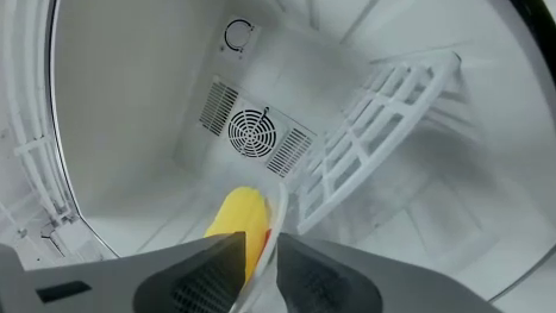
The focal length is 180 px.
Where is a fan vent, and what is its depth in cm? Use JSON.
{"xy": [220, 101], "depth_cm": 28.3}
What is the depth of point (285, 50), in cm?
22.7
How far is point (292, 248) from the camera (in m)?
0.092
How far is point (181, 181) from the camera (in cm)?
35.1
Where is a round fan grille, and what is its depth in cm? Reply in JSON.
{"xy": [252, 133], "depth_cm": 28.3}
